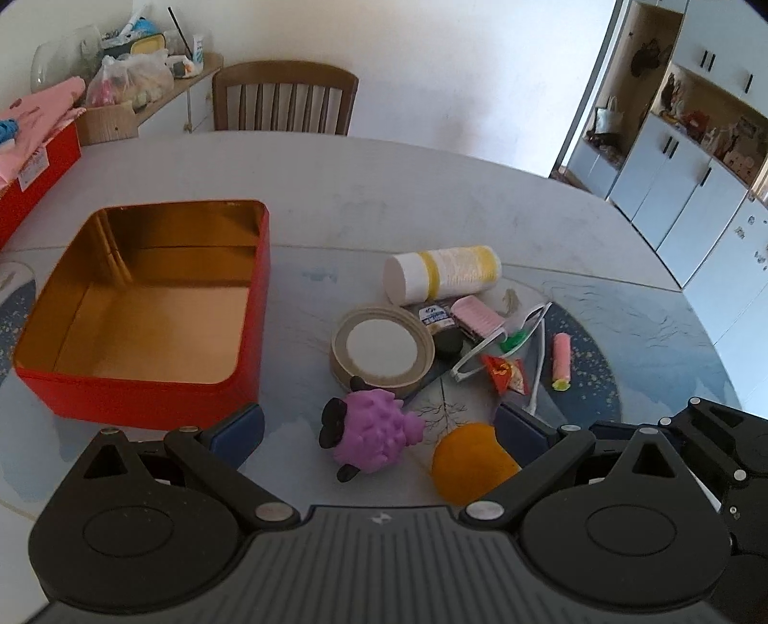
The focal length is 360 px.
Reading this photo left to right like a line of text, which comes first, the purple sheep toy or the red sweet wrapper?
the purple sheep toy
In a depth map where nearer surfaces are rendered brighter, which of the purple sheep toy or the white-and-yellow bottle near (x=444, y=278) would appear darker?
the white-and-yellow bottle
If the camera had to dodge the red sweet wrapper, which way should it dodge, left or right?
left
